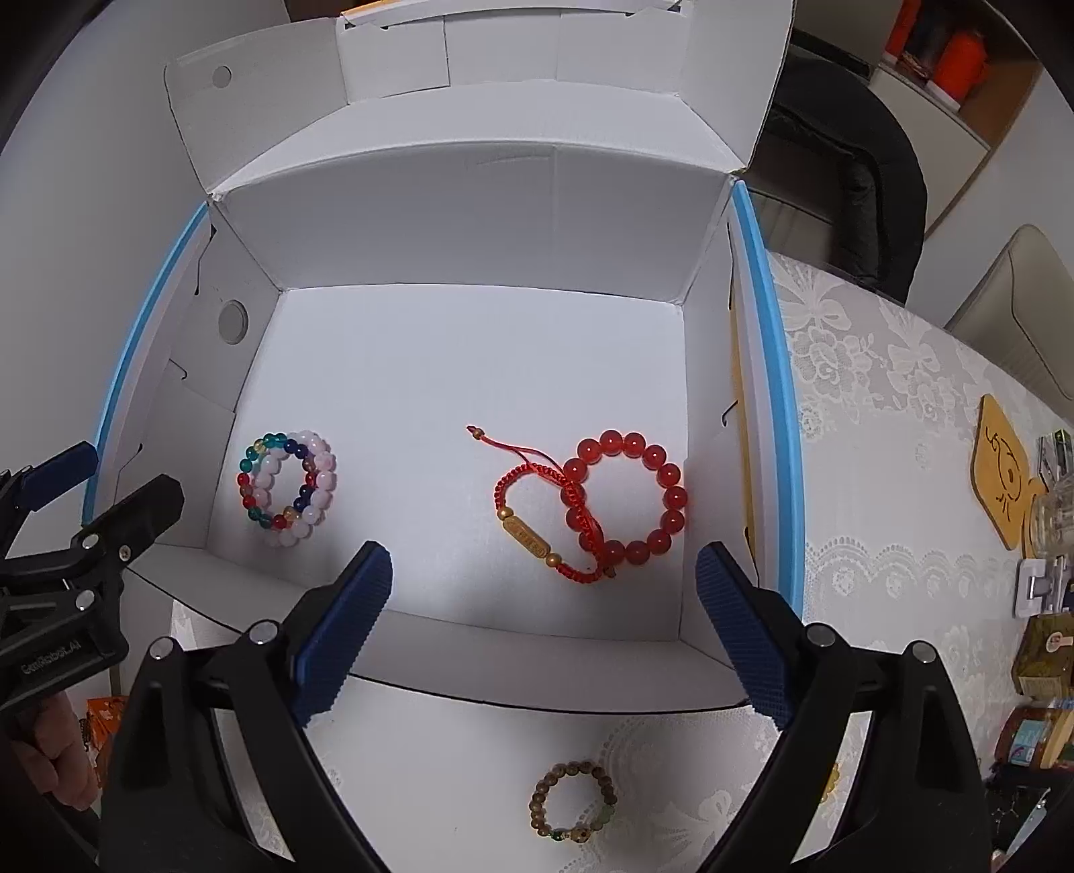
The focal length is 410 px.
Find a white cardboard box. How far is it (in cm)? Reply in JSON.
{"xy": [531, 252], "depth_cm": 24.2}
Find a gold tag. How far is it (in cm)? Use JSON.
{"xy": [512, 526], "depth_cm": 22.2}
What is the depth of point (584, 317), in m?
0.268
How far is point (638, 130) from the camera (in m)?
0.182
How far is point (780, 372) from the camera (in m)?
0.130
